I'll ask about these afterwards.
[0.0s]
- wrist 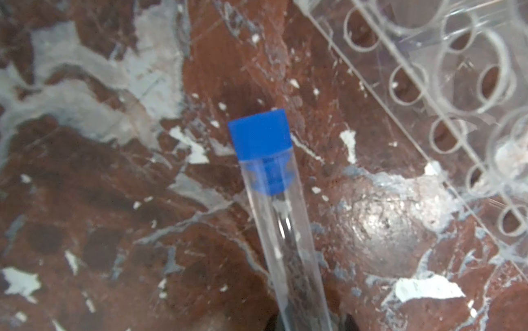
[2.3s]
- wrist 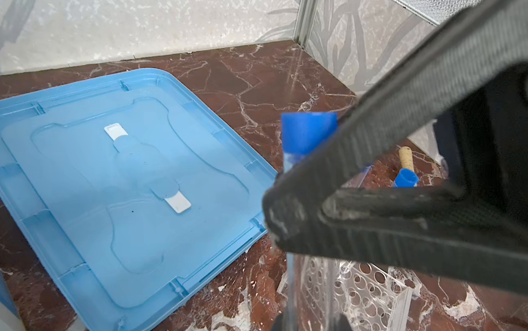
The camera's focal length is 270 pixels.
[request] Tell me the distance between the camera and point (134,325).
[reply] About 0.267 meters.
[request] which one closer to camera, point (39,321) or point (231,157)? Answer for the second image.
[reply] Point (39,321).
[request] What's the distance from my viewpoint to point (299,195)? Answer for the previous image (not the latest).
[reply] About 0.086 meters.
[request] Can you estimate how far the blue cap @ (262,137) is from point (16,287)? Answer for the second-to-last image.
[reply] About 0.088 meters.
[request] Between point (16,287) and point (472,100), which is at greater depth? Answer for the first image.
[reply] Point (16,287).
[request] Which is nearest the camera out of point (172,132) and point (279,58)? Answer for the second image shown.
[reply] Point (172,132).
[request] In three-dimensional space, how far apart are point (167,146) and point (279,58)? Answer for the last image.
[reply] About 0.358 meters.
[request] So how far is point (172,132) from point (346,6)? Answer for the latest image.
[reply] About 0.502 meters.
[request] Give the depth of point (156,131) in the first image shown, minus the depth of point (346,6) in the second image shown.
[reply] -0.559 meters.
